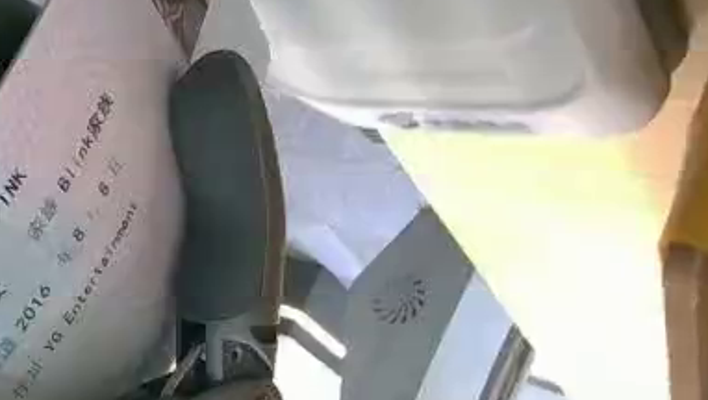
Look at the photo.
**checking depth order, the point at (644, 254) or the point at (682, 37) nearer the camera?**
Out of the point at (644, 254) and the point at (682, 37), closest to the camera is the point at (682, 37).

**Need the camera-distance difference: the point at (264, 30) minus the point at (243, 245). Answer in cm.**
Along the optical axis, the point at (264, 30) lies beyond the point at (243, 245) by 4.0 cm.

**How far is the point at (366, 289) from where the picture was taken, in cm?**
The point at (366, 289) sits 134.2 cm from the camera.

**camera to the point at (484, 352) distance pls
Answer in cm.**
The camera is separated from the point at (484, 352) by 136.6 cm.

